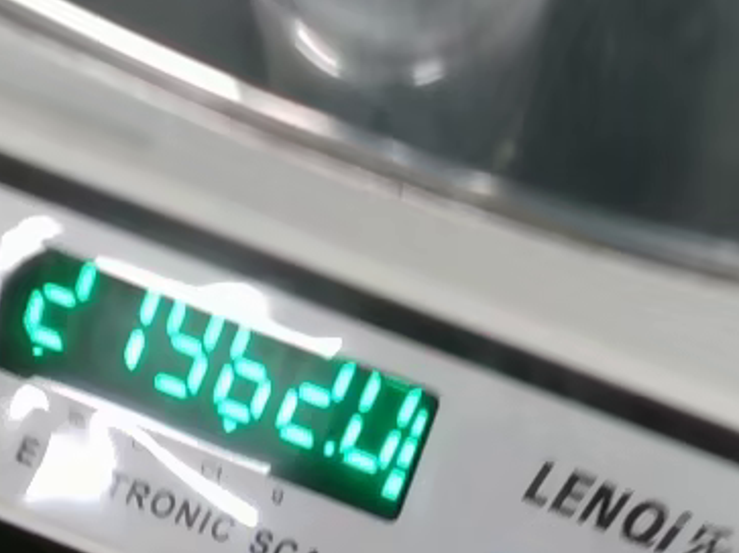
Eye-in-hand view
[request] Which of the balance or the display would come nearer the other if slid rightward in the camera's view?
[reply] the display
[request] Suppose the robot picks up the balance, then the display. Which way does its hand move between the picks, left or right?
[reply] left
